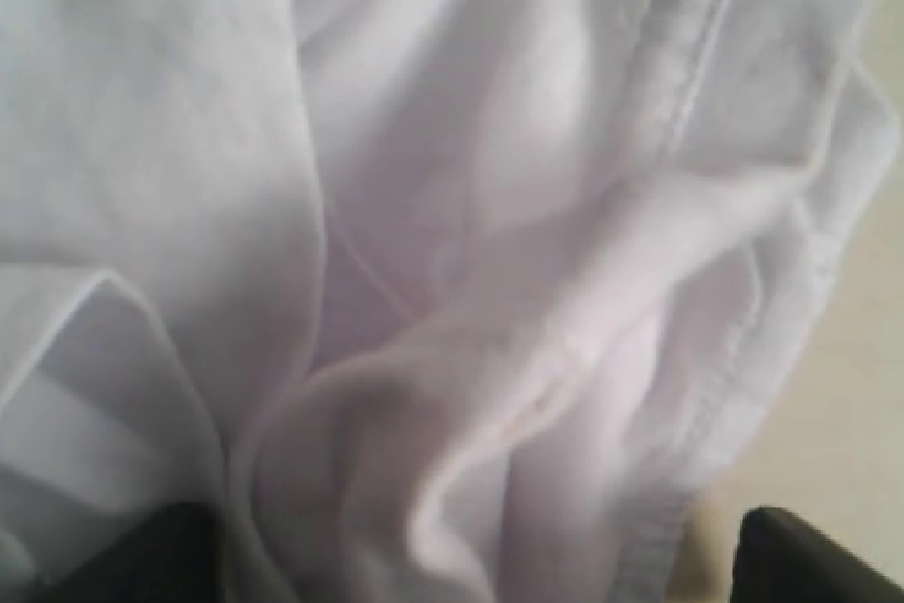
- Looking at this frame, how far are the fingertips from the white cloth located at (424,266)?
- roughly 4 centimeters
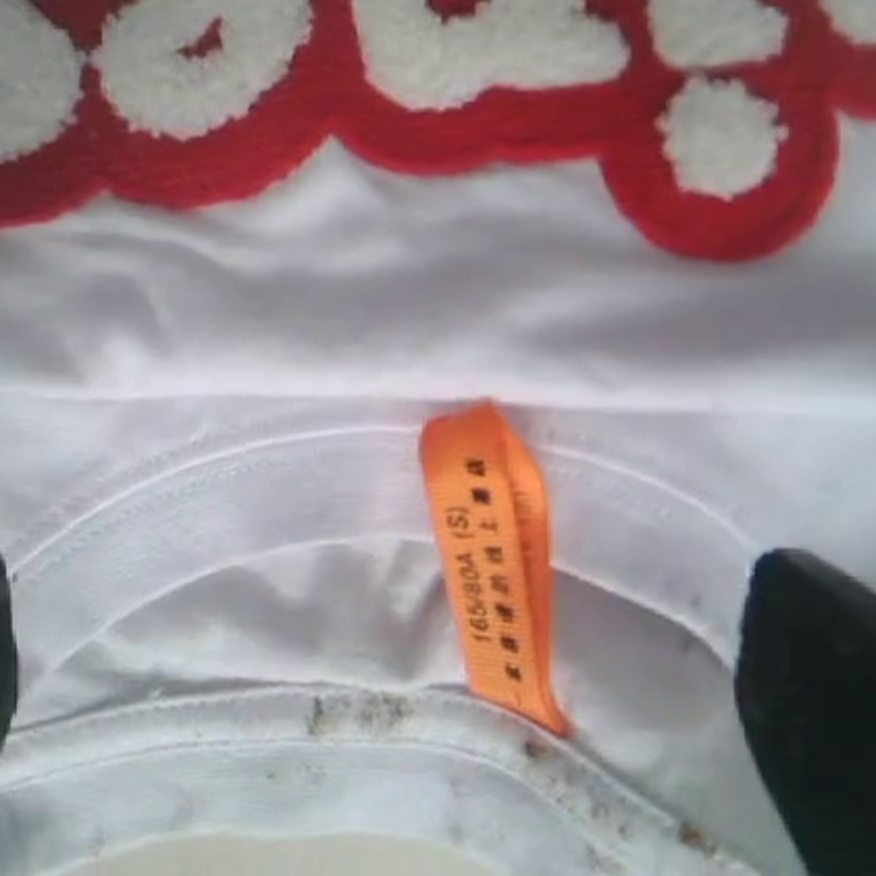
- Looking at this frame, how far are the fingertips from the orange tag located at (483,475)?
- roughly 5 centimeters
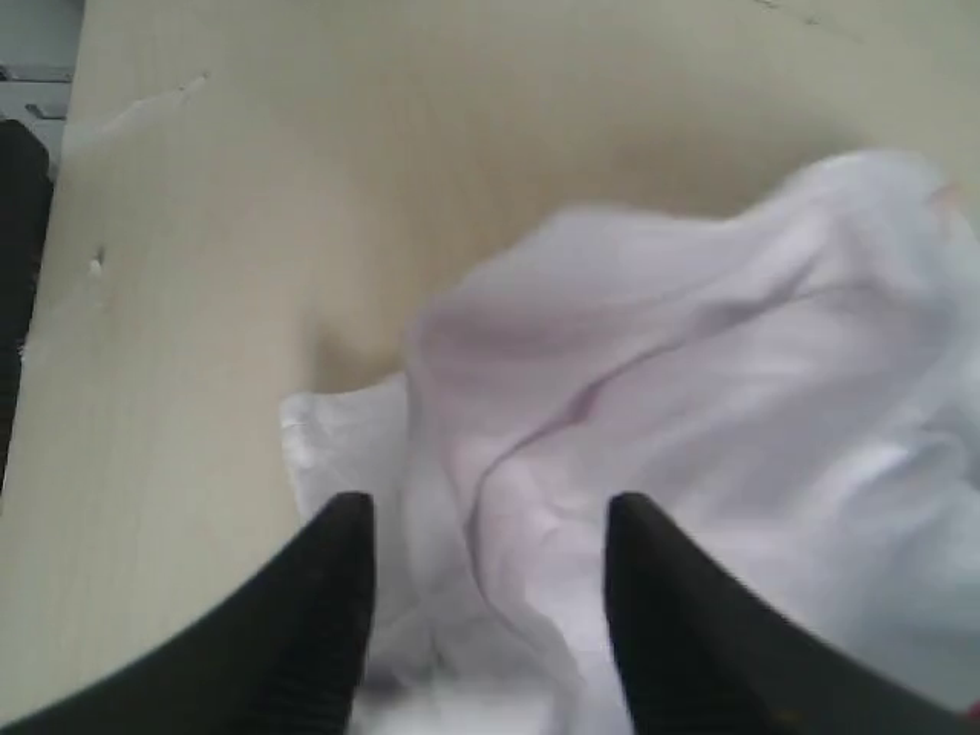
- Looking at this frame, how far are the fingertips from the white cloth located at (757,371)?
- roughly 14 centimeters
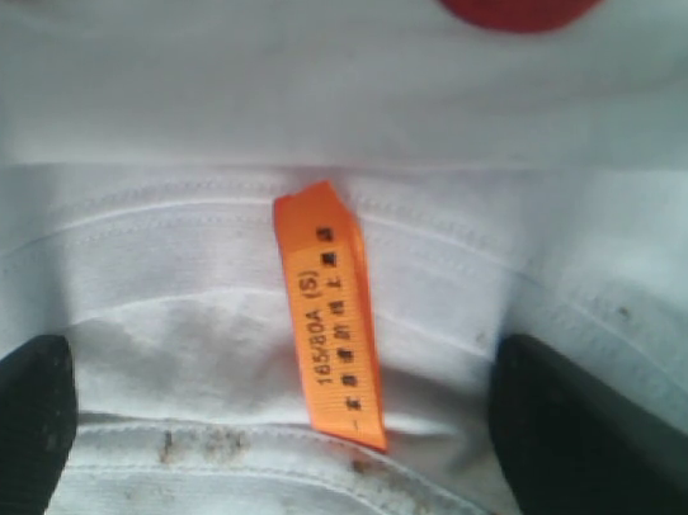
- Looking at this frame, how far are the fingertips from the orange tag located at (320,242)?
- roughly 3 centimeters
